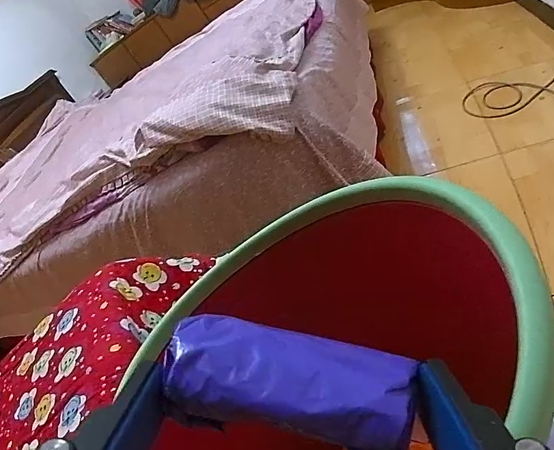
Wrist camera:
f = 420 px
Of the two, the purple wrapped roll at (288,384) and the green-rimmed red bin at (534,302), which is closest to the camera?
the purple wrapped roll
Of the two, pixel (29,448) and pixel (214,55), which is closest to the camera?
pixel (29,448)
Of the two, pixel (270,51) and pixel (296,351), which is closest to the camera?
pixel (296,351)
Of the two, pixel (19,68) and pixel (120,217), which is closest to the camera?
pixel (120,217)
does pixel (238,24) sit further than 100 inches away from the lens
Answer yes or no.
no
